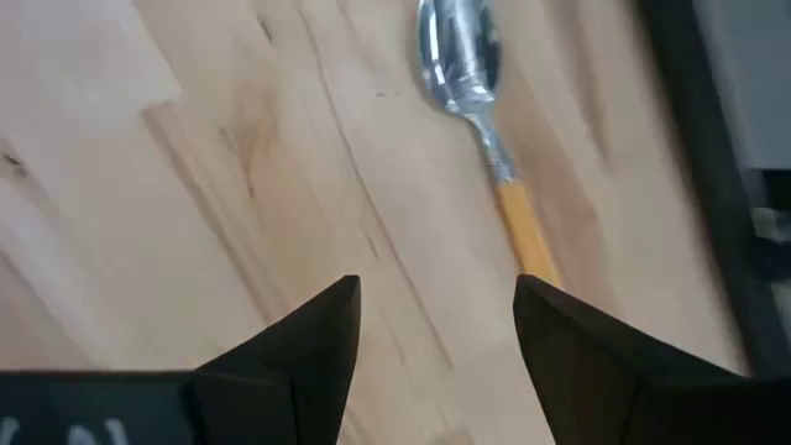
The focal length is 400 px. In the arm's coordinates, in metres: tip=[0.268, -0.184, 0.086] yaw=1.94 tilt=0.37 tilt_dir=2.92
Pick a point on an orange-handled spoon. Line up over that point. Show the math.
Orange-handled spoon: at (494, 148)
Where the gripper would land: (382, 251)
Error right in the picture ≈ 0.061 m
Error up in the picture ≈ 0.055 m
Picture right, in the arm's axes = (cos(yaw), sin(yaw)) = (cos(1.94), sin(1.94)) = (-0.361, 0.933)
Picture up, in the arm's axes = (-sin(yaw), cos(yaw)) = (-0.933, -0.361)
Move = error right * picture right + error up * picture up = 0.061 * (-0.361, 0.933) + 0.055 * (-0.933, -0.361) = (-0.073, 0.037) m
New position = tip + move = (0.268, -0.184) + (-0.073, 0.037) = (0.195, -0.147) m
Distance to move = sqrt((-0.073)^2 + 0.037^2) = 0.082 m
Already lined up (within 0.02 m)? 0.082 >= 0.02, so no
